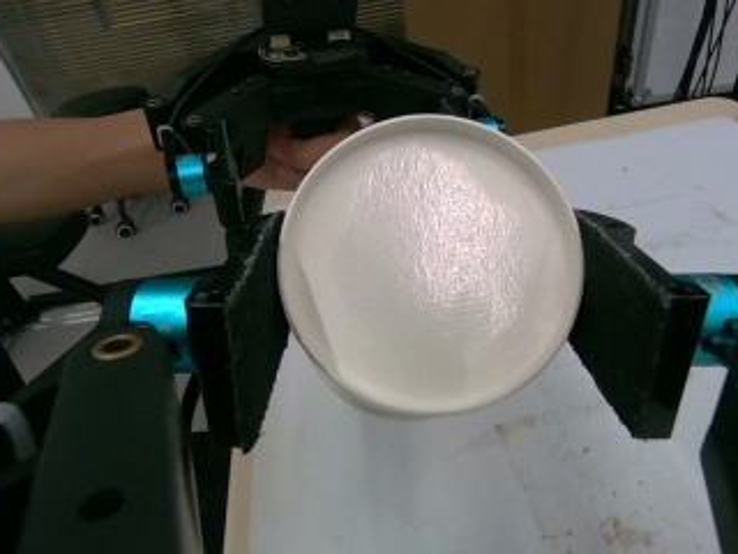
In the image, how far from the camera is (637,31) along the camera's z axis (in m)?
1.806

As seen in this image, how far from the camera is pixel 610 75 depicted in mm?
1948

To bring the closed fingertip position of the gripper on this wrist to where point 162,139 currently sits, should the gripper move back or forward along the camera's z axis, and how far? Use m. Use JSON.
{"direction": "forward", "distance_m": 0.084}

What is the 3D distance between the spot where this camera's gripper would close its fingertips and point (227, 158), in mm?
109

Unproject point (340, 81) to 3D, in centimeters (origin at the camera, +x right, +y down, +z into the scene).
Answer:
(-1.3, -8.7, 22.4)

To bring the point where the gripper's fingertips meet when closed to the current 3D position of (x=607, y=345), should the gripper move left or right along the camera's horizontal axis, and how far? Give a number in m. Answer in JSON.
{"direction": "right", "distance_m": 0.030}

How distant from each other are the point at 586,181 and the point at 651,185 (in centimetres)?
5.6

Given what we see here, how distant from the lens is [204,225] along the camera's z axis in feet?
6.300

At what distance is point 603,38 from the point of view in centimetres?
185.7

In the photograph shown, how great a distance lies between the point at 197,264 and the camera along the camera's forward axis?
5.571ft

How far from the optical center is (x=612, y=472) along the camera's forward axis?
0.247 metres

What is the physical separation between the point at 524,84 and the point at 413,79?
189.8 cm

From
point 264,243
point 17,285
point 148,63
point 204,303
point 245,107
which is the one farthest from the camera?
point 148,63

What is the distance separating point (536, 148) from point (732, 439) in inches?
21.06

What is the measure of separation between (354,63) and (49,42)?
2.645 meters

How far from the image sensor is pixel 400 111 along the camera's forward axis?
0.227 m

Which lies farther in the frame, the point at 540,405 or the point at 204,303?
the point at 540,405

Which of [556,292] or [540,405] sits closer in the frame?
[556,292]

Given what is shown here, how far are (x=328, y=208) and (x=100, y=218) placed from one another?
89.89 inches

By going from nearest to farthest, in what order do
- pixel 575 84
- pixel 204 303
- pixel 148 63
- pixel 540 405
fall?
pixel 204 303 → pixel 540 405 → pixel 575 84 → pixel 148 63

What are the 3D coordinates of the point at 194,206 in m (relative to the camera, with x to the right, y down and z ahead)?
(-0.705, -0.286, 2.057)

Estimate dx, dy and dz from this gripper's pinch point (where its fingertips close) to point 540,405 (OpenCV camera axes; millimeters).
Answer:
(87, 67, 173)

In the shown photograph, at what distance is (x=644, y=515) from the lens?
228 mm

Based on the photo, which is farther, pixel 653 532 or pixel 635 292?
pixel 653 532

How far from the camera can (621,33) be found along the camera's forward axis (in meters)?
1.879

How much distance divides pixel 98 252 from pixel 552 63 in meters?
1.852

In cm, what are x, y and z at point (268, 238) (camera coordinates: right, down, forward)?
(-1.9, -0.7, 9.7)
